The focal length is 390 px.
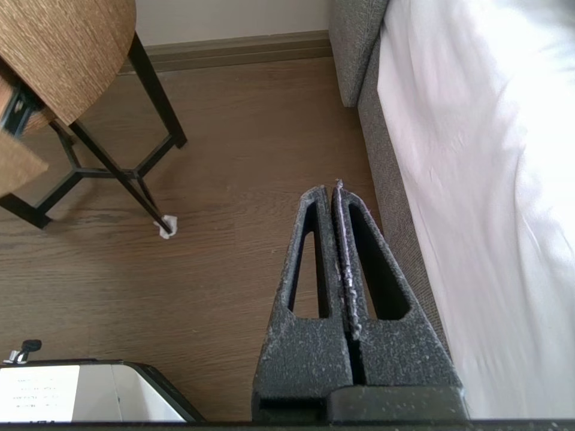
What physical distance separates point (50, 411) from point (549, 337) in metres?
0.588

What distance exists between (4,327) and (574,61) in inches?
42.09

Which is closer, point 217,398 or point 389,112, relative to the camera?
point 389,112

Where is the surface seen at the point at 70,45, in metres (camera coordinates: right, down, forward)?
(-0.222, -0.174, 0.397)

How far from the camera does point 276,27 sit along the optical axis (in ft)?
3.302

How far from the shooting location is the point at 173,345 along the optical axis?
0.817 meters

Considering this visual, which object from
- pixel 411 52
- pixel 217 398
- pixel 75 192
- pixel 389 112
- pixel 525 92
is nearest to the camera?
pixel 525 92

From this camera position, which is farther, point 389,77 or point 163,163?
point 163,163

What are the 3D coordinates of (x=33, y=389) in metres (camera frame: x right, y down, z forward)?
(-0.345, 0.236, 0.525)

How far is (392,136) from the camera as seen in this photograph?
55.6 cm

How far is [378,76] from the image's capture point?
653 millimetres

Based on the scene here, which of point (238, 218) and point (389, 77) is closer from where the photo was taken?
point (389, 77)

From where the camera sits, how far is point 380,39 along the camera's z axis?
24.91 inches

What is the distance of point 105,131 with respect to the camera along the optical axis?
3.303 ft

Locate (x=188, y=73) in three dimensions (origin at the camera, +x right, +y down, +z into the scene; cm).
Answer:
(-27.1, -39.0, 106.1)

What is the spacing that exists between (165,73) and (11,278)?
2.074 feet

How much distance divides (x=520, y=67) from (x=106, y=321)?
0.864 metres

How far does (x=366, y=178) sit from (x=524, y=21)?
2.000ft

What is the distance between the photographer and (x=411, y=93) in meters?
0.502

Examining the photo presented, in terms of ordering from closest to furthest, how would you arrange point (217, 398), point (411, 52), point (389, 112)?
point (411, 52), point (389, 112), point (217, 398)

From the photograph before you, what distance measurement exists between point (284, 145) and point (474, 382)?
693 mm

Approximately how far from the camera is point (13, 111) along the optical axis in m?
0.395

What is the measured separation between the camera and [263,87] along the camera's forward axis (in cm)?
103.4
